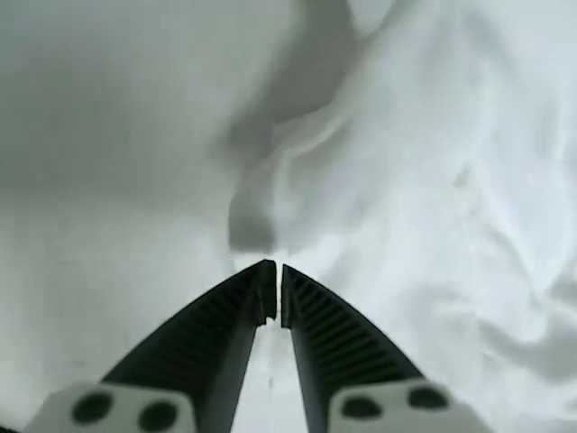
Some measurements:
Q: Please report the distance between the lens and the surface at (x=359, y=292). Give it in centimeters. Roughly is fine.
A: 15 cm.
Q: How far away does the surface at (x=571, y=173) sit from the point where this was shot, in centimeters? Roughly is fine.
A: 14 cm.
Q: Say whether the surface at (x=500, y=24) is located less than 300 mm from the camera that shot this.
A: Yes.
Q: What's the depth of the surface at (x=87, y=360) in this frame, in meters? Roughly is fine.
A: 0.17 m.
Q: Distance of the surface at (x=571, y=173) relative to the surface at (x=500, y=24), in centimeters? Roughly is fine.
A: 6 cm.
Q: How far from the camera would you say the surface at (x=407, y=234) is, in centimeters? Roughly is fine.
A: 15 cm.
